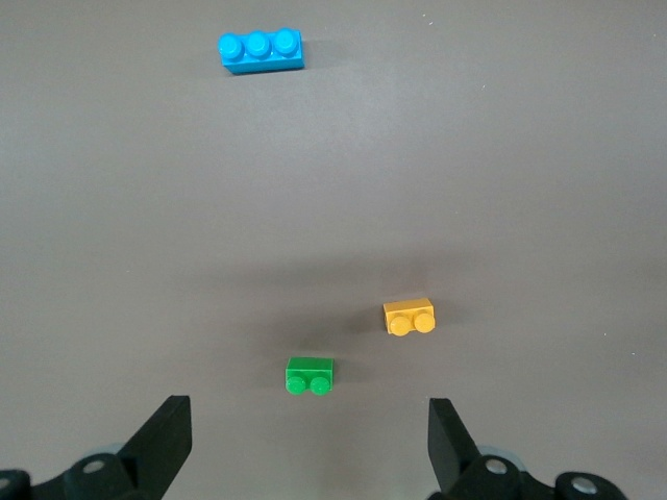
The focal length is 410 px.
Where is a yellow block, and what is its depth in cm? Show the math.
Location: (406, 317)
Endpoints: (386, 320), (433, 314)
Size in the image = √((433 - 386)² + (320 - 314)²) = 47 px
Physical size ≈ 6.1 cm
Depth = focal length · physical size / size in the image = 410 · 6.1 / 47 = 53.2 cm
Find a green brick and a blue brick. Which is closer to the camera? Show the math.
Green brick: pixel (311, 374), depth ≈ 54.5 cm
Blue brick: pixel (261, 51), depth ≈ 45.4 cm
Comparison: 45.4 < 54.5
Closer: blue brick
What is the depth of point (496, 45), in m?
0.493
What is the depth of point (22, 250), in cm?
55.0
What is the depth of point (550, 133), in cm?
51.3
